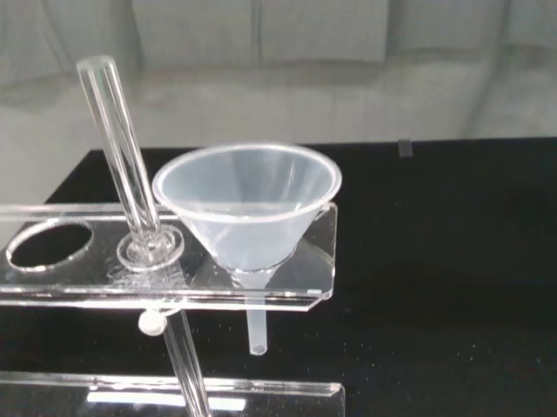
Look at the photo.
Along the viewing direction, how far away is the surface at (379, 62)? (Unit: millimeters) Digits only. 1036
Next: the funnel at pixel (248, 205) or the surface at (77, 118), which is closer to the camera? funnel at pixel (248, 205)
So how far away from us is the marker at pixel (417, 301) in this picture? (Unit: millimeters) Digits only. not found
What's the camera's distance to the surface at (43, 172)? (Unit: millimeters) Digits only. 1234
